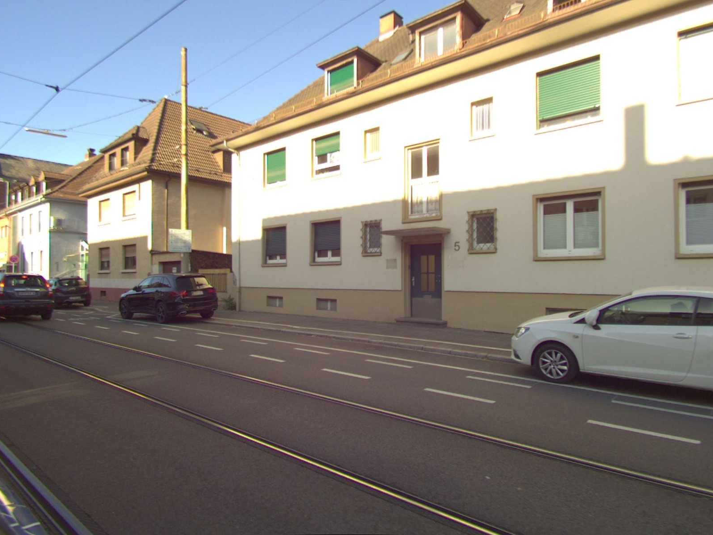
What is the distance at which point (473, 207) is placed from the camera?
37.8 feet

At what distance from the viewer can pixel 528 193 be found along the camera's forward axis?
10606mm

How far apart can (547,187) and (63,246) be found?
37531mm

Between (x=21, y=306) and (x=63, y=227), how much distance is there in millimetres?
23888

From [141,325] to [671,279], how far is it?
1477 cm

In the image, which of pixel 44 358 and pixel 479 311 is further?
pixel 479 311

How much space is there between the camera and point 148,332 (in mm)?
12555

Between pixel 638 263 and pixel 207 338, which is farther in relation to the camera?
pixel 207 338

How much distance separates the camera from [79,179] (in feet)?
122

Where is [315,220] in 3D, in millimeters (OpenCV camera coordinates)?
(-1406, -1546, 15214)

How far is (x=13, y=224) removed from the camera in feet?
136

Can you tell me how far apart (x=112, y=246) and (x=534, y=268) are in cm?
2466

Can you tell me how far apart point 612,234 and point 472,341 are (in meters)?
3.67

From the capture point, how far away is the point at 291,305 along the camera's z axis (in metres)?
16.0

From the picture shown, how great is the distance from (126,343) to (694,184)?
40.9 ft

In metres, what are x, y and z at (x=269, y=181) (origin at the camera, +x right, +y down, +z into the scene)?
(-3.38, -3.24, 17.25)

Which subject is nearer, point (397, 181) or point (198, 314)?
point (397, 181)

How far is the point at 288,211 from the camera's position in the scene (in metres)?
16.1

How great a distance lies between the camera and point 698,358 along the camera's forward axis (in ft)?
18.1

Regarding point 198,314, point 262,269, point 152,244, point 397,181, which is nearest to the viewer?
point 397,181

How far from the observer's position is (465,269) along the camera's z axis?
38.2 feet

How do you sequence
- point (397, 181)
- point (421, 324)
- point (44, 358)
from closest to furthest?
point (44, 358) < point (421, 324) < point (397, 181)

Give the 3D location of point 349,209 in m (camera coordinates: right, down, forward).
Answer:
(-0.24, -1.79, 14.25)
